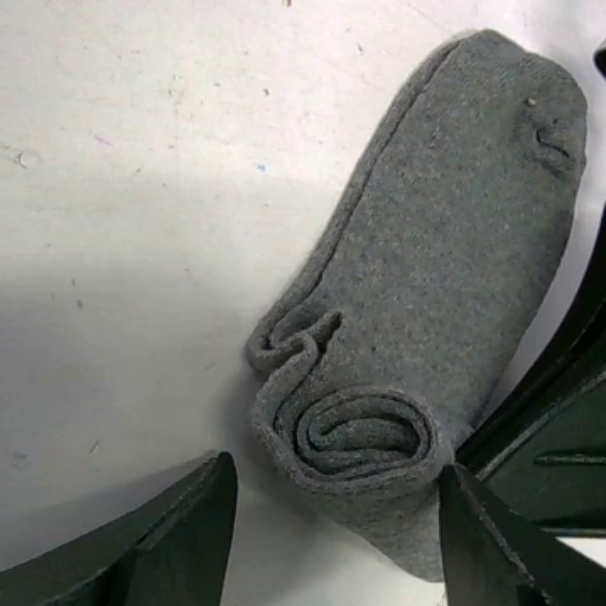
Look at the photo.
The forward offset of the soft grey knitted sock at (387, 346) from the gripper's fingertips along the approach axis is 4.6 cm.
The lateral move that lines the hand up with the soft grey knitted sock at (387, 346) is 1.3 cm to the right.
